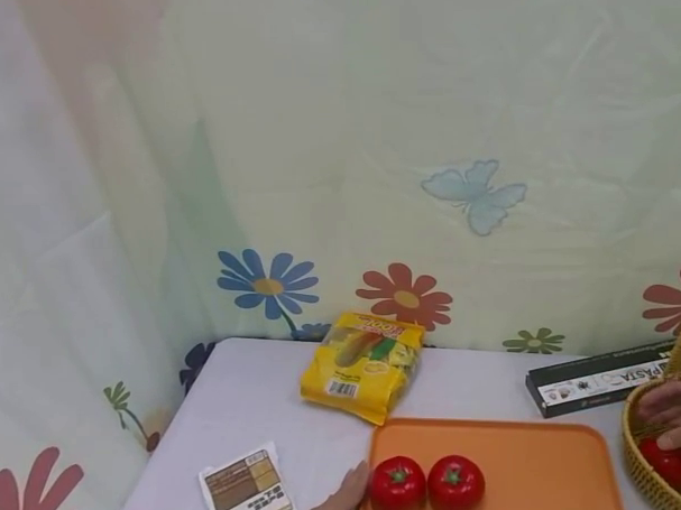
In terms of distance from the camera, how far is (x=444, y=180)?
61.7cm

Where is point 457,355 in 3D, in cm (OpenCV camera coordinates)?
(18.5, 17.7, 83.3)

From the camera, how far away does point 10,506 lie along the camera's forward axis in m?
0.562

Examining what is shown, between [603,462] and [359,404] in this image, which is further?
[359,404]

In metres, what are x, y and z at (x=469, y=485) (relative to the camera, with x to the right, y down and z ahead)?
(0.149, 0.292, 0.609)

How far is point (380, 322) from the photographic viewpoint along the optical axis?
843mm

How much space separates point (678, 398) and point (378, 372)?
0.382 metres

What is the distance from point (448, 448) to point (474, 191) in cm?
37.4

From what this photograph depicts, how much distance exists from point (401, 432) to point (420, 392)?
80 mm

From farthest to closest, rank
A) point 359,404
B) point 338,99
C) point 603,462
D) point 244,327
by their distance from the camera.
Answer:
point 244,327 → point 359,404 → point 603,462 → point 338,99

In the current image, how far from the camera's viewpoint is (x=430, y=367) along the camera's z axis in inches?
32.30

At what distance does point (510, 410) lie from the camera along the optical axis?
740 millimetres

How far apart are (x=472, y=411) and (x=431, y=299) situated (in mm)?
184

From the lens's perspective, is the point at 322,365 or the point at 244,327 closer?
the point at 322,365

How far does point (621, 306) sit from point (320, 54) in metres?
0.557

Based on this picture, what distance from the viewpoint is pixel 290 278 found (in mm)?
810

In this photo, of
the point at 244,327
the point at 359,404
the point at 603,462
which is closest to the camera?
the point at 603,462

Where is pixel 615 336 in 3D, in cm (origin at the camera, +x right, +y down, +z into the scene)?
(41.7, 13.8, 76.3)

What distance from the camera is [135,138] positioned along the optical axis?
0.674 m

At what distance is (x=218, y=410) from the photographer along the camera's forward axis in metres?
0.797

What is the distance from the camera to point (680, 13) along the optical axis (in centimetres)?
44.2

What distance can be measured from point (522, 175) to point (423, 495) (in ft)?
1.420

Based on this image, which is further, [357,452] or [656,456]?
[357,452]
